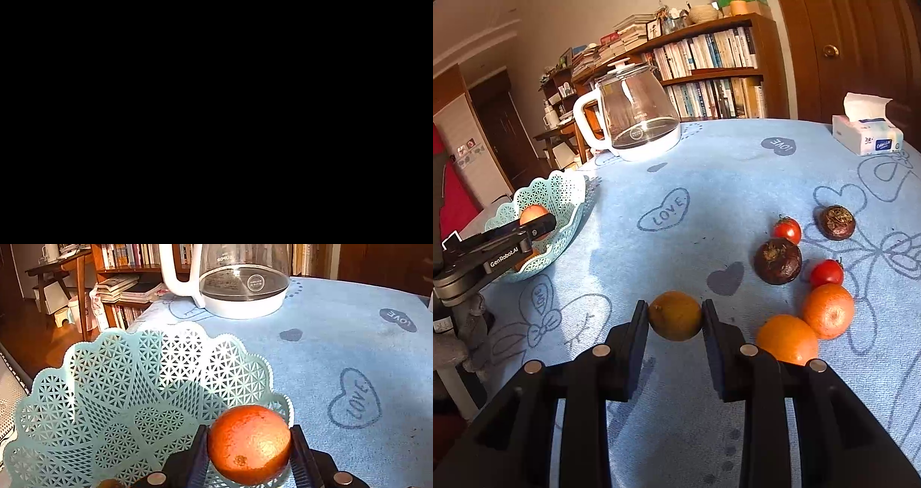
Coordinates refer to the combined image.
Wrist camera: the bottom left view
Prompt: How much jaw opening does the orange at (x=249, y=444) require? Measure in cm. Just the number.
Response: 3.7

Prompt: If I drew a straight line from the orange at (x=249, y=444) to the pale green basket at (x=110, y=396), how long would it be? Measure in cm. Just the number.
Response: 16.9

